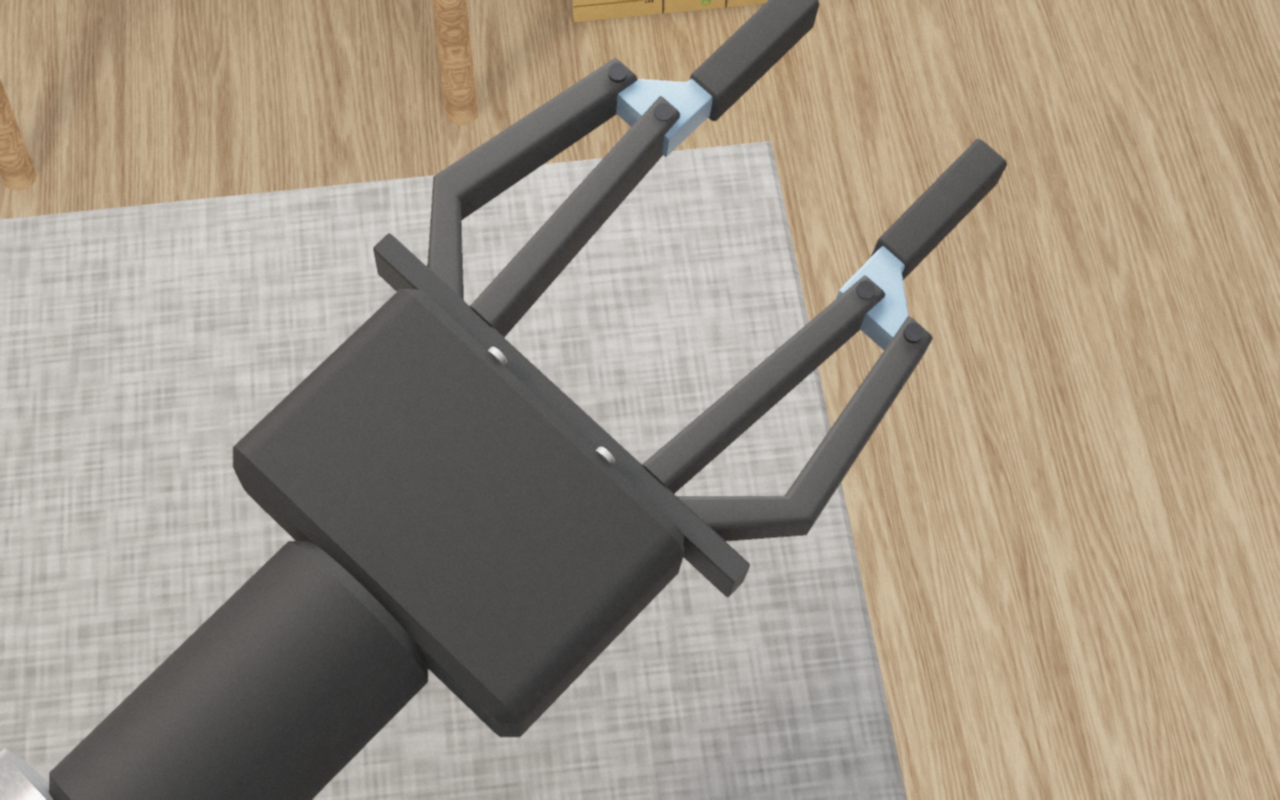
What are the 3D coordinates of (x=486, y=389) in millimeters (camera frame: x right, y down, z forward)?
(-35, -2, 489)

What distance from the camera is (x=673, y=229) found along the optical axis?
0.681 meters

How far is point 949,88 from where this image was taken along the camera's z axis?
189.6cm

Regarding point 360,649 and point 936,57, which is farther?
point 936,57

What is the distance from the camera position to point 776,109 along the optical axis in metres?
1.884

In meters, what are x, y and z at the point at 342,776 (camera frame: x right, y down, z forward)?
(-0.080, 0.101, 0.581)

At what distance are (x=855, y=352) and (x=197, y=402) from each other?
44.84 inches

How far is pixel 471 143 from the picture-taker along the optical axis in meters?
1.865

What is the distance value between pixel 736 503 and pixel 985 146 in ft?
0.355

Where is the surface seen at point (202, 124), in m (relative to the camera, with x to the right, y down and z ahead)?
(-0.379, -0.238, 1.879)

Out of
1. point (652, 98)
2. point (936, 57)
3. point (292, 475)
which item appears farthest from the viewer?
point (936, 57)

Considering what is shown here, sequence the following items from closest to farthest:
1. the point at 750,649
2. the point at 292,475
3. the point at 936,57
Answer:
1. the point at 292,475
2. the point at 750,649
3. the point at 936,57

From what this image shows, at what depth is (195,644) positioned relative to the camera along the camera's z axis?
47.0cm

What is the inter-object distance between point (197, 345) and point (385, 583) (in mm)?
208

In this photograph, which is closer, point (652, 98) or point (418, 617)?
point (418, 617)

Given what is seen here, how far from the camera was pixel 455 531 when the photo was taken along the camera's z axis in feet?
1.570

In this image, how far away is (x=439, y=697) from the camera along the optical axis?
0.594m

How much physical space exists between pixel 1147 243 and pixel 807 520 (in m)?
1.374

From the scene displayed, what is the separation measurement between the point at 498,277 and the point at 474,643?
0.088 metres

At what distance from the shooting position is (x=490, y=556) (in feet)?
1.566

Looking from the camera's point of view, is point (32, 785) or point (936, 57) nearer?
point (32, 785)

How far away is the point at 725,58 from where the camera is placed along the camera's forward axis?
0.525m

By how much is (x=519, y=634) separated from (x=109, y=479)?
0.679 feet
